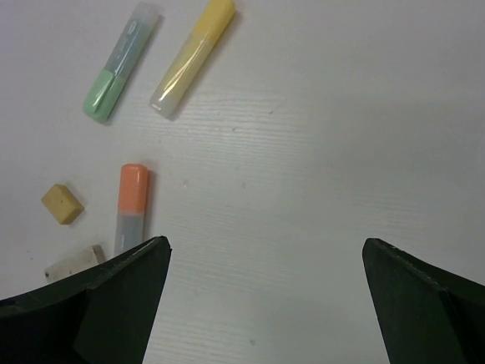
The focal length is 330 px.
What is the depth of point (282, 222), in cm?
27.5
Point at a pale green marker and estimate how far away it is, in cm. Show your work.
Position in the image: (103, 96)
Edges: (110, 55), (132, 66)
Apparent size = √((132 - 110)² + (66 - 55)²) = 25 px
True size ≈ 2.2 cm
Distance from the camera = focal length · true size / apparent size = 330 · 2.2 / 25 = 29.0 cm
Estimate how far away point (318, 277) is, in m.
0.266
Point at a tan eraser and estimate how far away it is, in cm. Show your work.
Position in the image: (63, 206)
Edges: (49, 190), (74, 219)
Apparent size = √((74 - 49)² + (219 - 190)²) = 38 px
True size ≈ 3.5 cm
Distance from the camera = focal length · true size / apparent size = 330 · 3.5 / 38 = 30.4 cm
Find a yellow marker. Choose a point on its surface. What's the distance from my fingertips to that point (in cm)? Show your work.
Where the fingertips would meet: pixel (264, 245), depth ≈ 14.9 cm
Yellow marker: pixel (218, 14), depth ≈ 28.3 cm
Ahead = object depth - fingertip depth = 28.3 - 14.9 = 13.4 cm
Right of the fingertips ≈ -4.0 cm
Down from the fingertips ≈ -18.1 cm
Total distance = √(ahead² + right² + down²) = √(13.4² + (-4.0)² + (-18.1)²) = 22.9 cm
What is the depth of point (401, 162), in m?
0.263
